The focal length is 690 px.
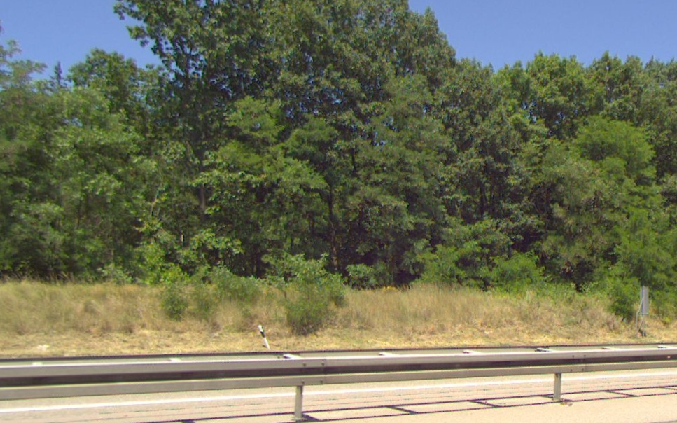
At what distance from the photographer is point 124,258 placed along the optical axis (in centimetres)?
3680

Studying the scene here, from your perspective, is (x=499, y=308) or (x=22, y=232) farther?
(x=499, y=308)

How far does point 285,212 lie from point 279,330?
11.5 meters

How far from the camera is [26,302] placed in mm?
17334

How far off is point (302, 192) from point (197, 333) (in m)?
14.9

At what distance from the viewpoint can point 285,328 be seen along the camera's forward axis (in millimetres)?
29222

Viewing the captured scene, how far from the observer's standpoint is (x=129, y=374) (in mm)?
7052

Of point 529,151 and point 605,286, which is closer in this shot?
point 605,286

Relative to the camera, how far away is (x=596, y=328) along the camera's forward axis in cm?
3561

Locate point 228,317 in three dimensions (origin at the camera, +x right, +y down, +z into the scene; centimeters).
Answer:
(-442, 418, 2863)

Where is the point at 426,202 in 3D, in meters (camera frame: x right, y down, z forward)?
(5.37, -0.53, 41.84)

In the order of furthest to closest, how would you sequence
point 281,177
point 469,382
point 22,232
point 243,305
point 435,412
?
point 281,177
point 22,232
point 243,305
point 469,382
point 435,412

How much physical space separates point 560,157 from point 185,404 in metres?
44.7

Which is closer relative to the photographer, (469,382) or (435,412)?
(435,412)

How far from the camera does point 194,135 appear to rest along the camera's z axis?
45579mm

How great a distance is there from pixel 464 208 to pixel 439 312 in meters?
15.1

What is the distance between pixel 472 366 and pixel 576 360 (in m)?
1.80

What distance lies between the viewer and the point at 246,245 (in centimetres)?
4205

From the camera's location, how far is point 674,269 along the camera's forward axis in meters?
42.3

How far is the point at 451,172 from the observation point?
45.1 meters

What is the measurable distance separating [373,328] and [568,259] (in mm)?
26391

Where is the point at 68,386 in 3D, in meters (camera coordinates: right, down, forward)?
(-2.54, 1.61, 6.78)

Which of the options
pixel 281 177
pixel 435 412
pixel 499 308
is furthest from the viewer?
pixel 281 177
